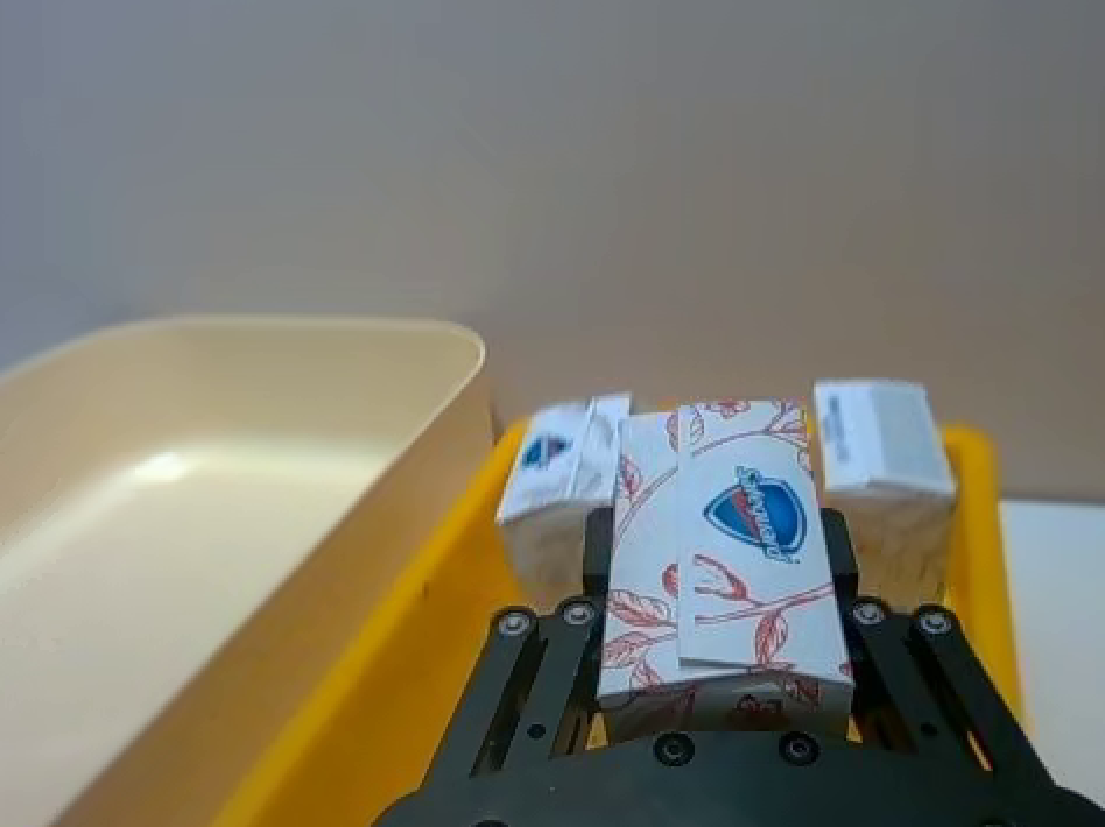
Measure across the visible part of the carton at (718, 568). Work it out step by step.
Physical size ≈ 3.4 cm
Edges: (612, 572), (827, 565)
Apparent size = √((827 - 612)² + (572 - 565)²) = 215 px
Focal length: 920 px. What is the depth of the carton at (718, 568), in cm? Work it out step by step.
Depth = focal length × physical size / apparent size = 920 × 3.4 / 215 = 14.5 cm
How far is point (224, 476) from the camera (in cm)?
48.5
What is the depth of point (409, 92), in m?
0.397
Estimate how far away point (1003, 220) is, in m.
0.356
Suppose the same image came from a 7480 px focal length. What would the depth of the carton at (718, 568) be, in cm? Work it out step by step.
Depth = focal length × physical size / apparent size = 7480 × 3.4 / 215 = 118.3 cm
